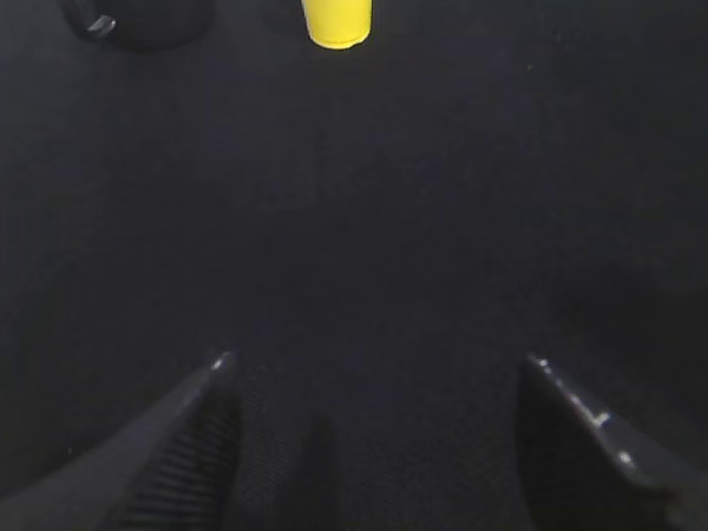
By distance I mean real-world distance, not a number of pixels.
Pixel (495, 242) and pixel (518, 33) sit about 19.4 cm from each other.
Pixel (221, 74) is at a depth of 41.7 cm.
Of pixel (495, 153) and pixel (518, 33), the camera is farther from pixel (518, 33).
